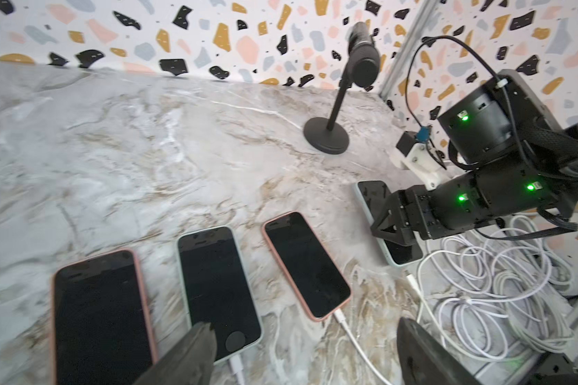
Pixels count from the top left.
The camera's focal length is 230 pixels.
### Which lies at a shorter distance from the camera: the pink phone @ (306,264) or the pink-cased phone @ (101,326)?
the pink-cased phone

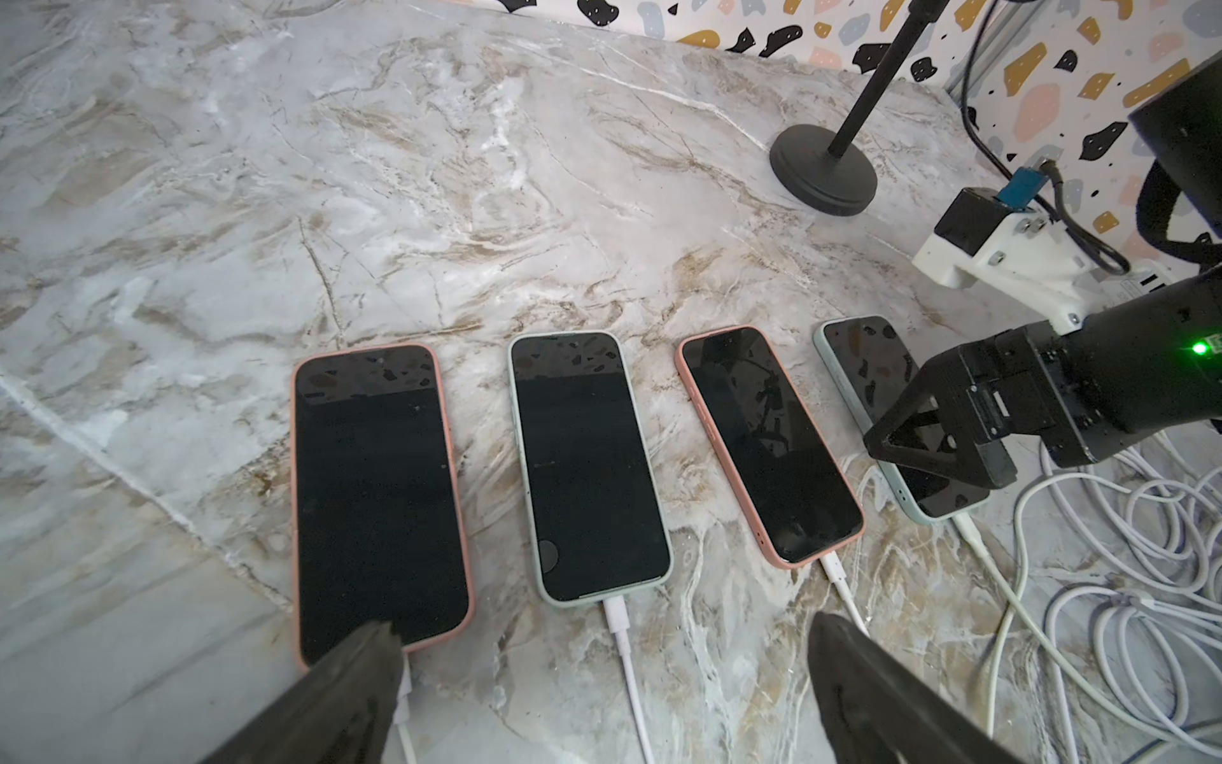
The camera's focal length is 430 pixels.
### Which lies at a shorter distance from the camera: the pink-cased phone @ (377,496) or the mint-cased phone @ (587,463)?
the pink-cased phone

